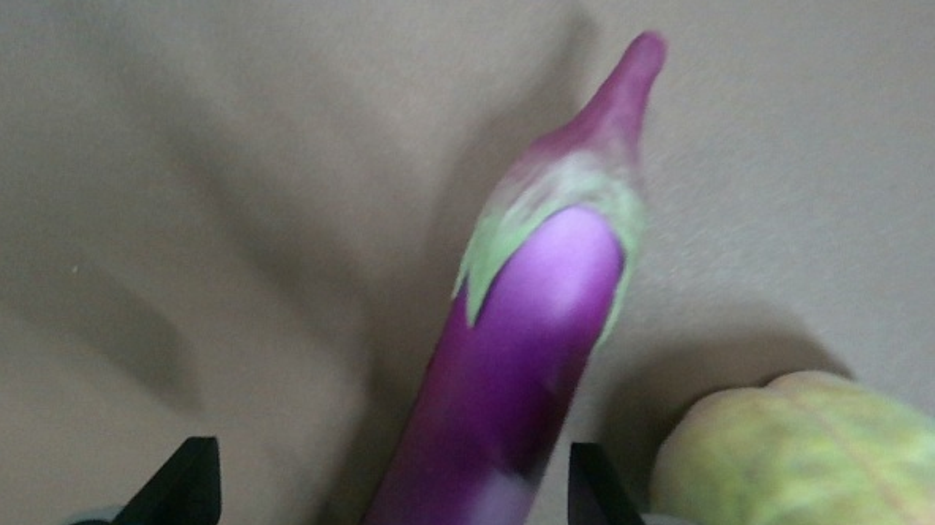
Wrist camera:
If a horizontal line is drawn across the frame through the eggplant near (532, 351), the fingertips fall below it.
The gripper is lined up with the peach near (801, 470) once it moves 3.8 inches to the right and 0.5 inches up.
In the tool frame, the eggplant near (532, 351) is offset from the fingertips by 1.3 inches to the right, 1.7 inches up and 1.1 inches back.
